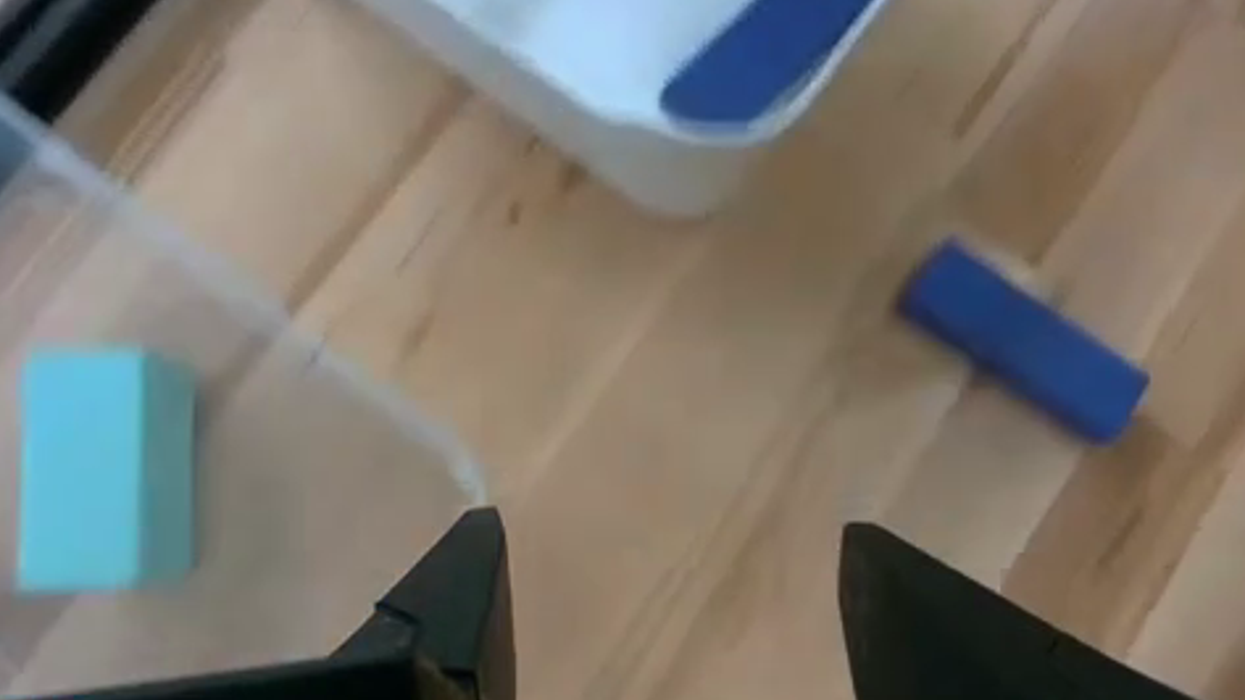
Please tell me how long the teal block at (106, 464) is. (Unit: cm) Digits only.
6.2
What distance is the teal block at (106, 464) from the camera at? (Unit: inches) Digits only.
8.4
